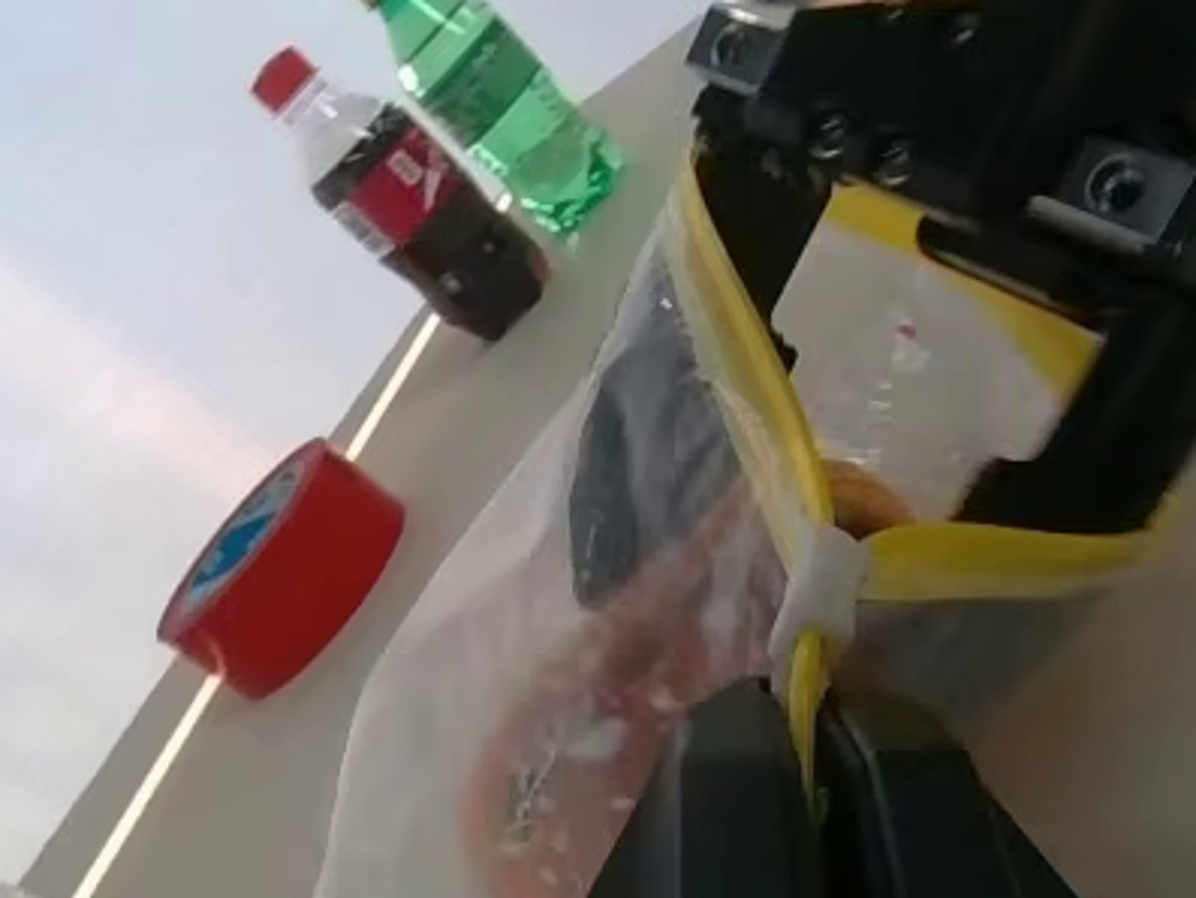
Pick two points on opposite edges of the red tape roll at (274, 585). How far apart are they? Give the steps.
Actual size ≈ 10.4 cm
Endpoints: (207, 670), (364, 474)
Size in pixels = √((364 − 207)² + (670 − 474)²) = 251 px
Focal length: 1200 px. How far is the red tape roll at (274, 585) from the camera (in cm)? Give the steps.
Distance = focal length × actual size / size in pixels = 1200 × 10.4 / 251 = 49.7 cm
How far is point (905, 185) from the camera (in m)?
0.142
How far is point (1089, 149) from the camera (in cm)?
13.0
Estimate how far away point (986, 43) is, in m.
0.128
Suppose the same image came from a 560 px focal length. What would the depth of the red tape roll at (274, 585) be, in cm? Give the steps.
Distance = focal length × actual size / size in pixels = 560 × 10.4 / 251 = 23.2 cm
